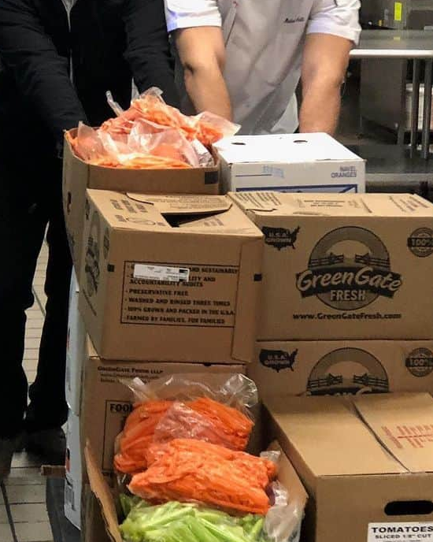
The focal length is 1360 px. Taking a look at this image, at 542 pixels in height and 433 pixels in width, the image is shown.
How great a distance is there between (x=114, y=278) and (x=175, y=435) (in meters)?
0.29

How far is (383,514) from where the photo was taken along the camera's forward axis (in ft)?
7.22

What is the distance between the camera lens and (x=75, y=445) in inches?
113

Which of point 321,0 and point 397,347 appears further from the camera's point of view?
point 321,0

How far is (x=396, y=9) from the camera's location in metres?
8.79

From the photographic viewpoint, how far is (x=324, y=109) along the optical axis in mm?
3374

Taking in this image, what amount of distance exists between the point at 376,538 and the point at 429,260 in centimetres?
56

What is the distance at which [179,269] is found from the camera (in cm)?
233

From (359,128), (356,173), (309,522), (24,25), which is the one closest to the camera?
(309,522)

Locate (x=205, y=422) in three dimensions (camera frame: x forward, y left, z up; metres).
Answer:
(2.30, 0.02, -0.26)

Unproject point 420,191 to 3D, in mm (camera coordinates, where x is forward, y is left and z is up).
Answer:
(7972, -1191, 467)

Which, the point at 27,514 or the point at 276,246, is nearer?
the point at 276,246

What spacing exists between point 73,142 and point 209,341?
682 millimetres

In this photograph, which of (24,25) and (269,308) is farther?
(24,25)

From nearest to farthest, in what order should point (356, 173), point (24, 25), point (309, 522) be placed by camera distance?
point (309, 522) < point (356, 173) < point (24, 25)

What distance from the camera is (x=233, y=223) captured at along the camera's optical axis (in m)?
2.40

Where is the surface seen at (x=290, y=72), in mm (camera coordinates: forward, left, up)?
(3627, -197, 524)

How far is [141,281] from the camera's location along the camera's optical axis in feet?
7.65

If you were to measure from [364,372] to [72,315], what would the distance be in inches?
28.6

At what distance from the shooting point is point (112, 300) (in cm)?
234

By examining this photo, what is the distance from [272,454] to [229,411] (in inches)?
4.4

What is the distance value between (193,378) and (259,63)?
55.1 inches

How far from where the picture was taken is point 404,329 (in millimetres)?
2522
